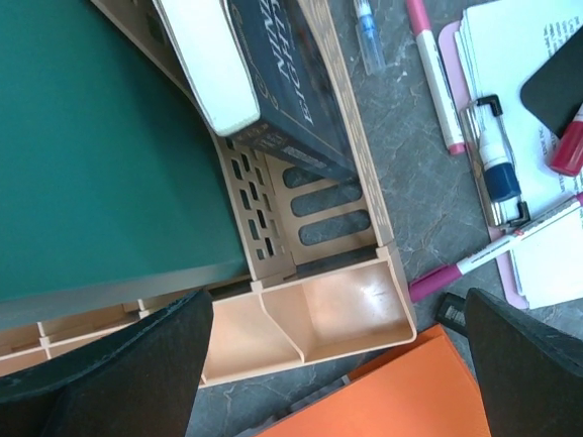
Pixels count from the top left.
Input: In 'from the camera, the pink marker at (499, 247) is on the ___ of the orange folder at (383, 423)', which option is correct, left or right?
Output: Right.
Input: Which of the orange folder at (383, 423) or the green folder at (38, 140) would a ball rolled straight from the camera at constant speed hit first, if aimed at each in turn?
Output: The green folder.
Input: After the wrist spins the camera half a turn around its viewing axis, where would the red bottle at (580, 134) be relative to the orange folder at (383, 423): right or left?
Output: Left.
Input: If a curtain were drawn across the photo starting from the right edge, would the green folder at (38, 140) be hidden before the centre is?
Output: No.
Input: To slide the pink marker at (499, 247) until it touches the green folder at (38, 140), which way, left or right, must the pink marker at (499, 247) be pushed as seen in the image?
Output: Left.
